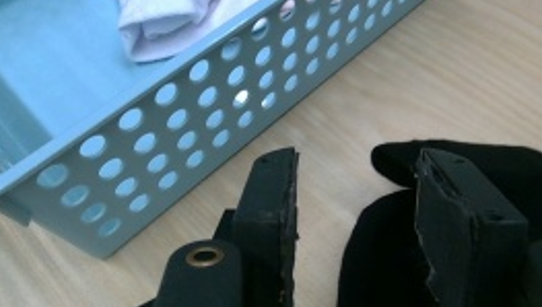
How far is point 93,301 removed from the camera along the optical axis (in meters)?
0.198

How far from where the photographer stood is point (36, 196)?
15.0 centimetres

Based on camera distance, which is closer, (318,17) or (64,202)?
(64,202)

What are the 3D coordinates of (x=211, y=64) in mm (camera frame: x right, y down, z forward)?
(-21, -33, 168)

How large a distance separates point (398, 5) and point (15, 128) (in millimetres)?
221

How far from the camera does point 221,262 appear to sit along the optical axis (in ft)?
0.232

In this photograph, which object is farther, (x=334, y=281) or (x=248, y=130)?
(x=248, y=130)

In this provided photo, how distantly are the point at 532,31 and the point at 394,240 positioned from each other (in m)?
0.172

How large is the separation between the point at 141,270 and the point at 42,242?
1.96 inches

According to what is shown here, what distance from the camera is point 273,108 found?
224 mm

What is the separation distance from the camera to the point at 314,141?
230mm

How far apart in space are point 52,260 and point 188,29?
140 mm

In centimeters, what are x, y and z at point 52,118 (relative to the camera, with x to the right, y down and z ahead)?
(-11.7, -1.9, 25.5)

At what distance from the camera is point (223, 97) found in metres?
0.188

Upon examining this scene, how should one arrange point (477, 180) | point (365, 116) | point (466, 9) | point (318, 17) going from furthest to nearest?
point (466, 9), point (365, 116), point (318, 17), point (477, 180)

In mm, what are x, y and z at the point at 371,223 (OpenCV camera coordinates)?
(41, 28, 177)

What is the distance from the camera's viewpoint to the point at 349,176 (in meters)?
0.217

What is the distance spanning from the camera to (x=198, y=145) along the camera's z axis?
0.198 metres

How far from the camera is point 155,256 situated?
0.674 ft

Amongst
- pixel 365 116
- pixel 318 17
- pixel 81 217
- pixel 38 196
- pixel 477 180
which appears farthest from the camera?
pixel 365 116

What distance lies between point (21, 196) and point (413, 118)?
178 mm

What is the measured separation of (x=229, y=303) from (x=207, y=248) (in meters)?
0.015

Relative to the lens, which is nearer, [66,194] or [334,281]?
[66,194]
